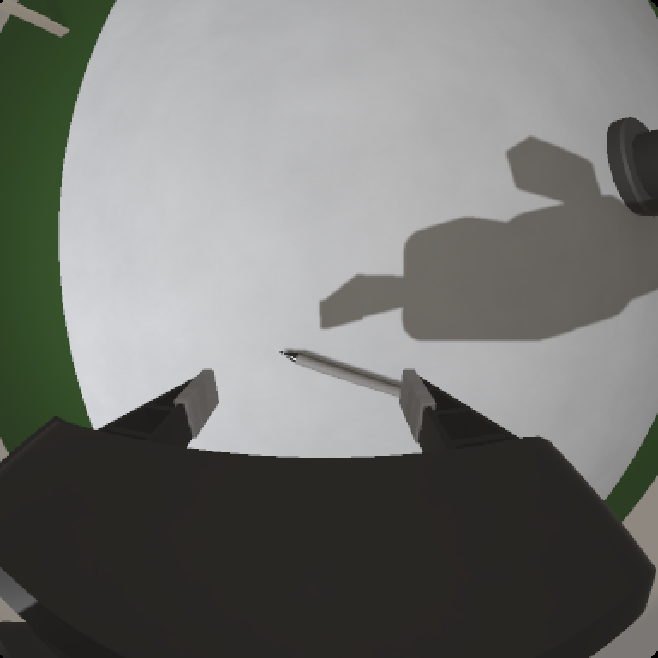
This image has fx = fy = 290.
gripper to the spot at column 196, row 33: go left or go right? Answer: Left
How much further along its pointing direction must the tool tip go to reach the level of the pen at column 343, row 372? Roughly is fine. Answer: 6 cm
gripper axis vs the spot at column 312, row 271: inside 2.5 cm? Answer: No
